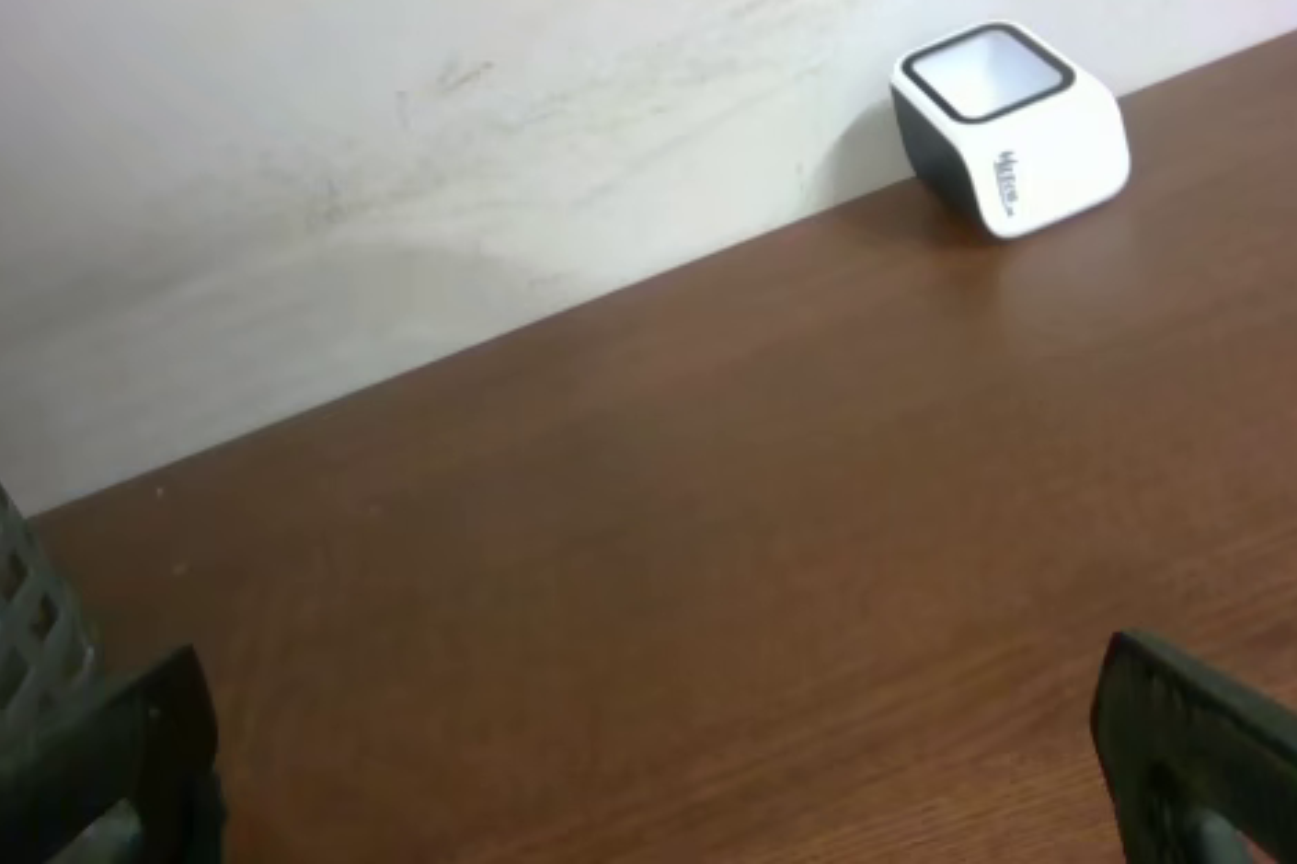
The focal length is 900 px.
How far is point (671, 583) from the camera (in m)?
0.359
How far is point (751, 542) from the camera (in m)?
0.363
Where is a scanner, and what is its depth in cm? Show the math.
Location: (1008, 131)
Edges: (911, 166), (1106, 88)
Size in the image = √((1106 - 911)² + (166 - 88)²) = 210 px
Actual size ≈ 12.2 cm
Depth = focal length × actual size / size in the image = 900 × 12.2 / 210 = 52.3 cm
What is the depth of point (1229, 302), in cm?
38.6
